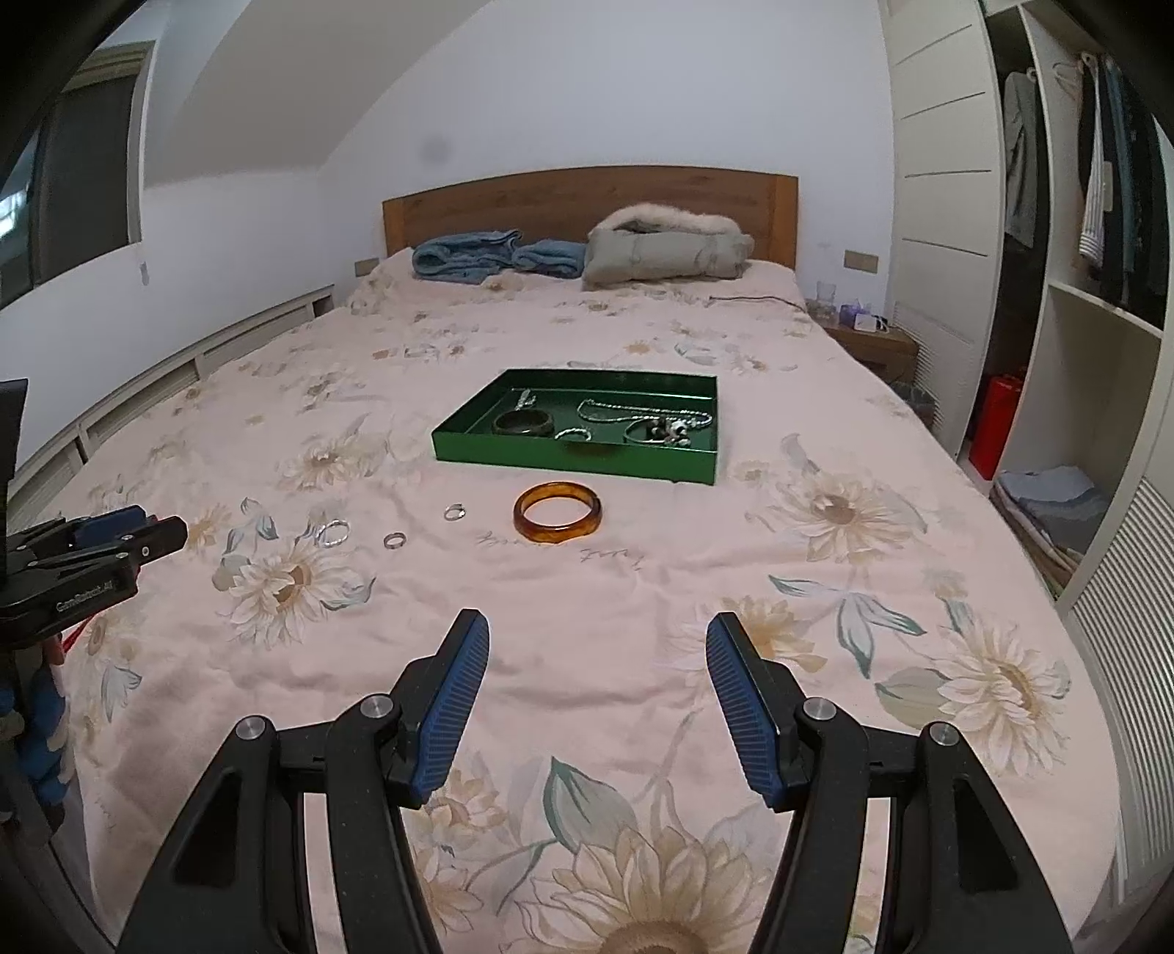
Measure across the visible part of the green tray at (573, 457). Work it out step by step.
Real span ≈ 31.4 cm
Opposite edges: (459, 408), (718, 431)
Span in pixels = √((718 - 459)² + (431 - 408)²) = 260 px
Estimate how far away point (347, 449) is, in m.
0.507
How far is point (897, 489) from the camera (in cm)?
39.3
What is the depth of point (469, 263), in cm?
148.5
